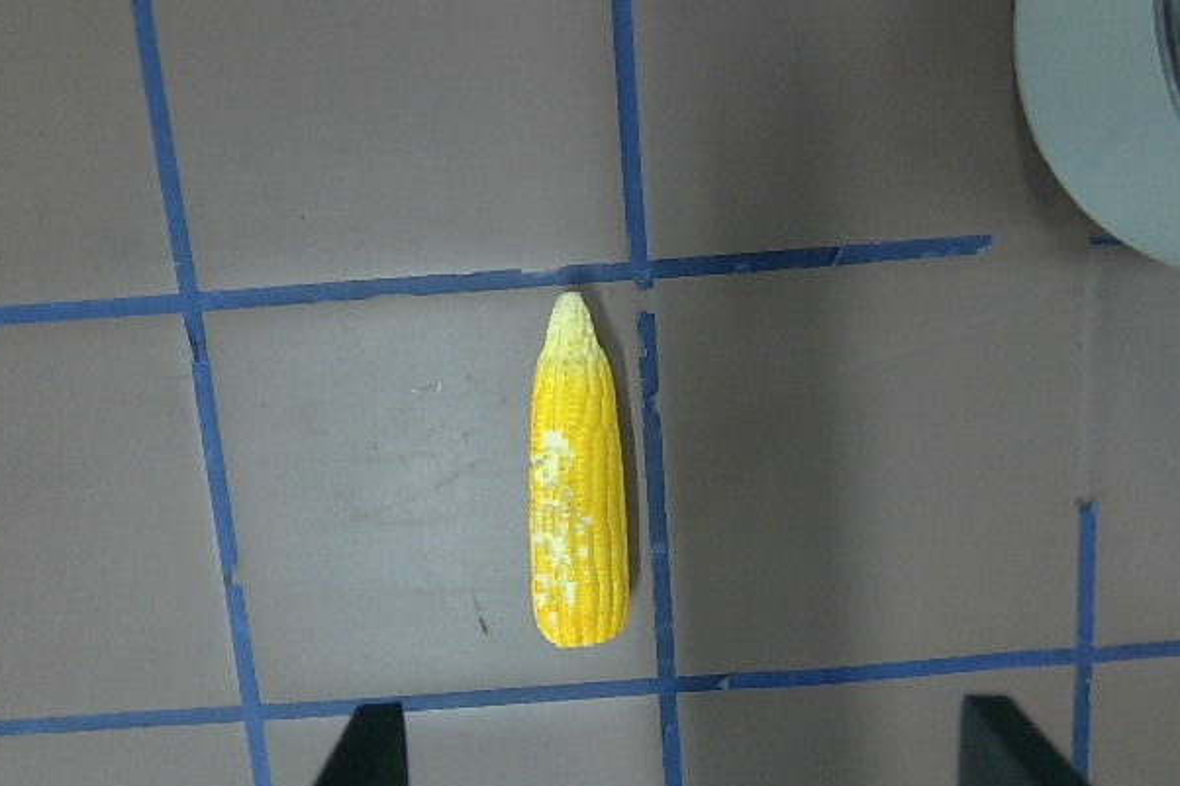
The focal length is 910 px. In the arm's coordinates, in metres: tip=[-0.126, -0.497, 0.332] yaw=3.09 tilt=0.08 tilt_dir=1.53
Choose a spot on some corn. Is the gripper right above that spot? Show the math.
Corn: at (581, 569)
Going straight down, the gripper lands at: (627, 386)
Gap right in the image ≈ -0.026 m
Gap up in the image ≈ -0.089 m
Image right, in the arm's axes = (cos(yaw), sin(yaw)) = (cos(3.09), sin(3.09)) = (-0.999, 0.052)
Image up, in the arm's axes = (-sin(yaw), cos(yaw)) = (-0.052, -0.999)
Move = gap right × image right + gap up × image up = -0.026 × (-0.999, 0.052) + (-0.089) × (-0.052, -0.999) = (0.031, 0.088) m
Target = tip + move = (-0.126, -0.497) + (0.031, 0.088) = (-0.095, -0.409) m
Length of the move = √(0.031² + 0.088²) = 0.093 m
Lined up (within 0.02 m)? 0.093 ≥ 0.02, so no
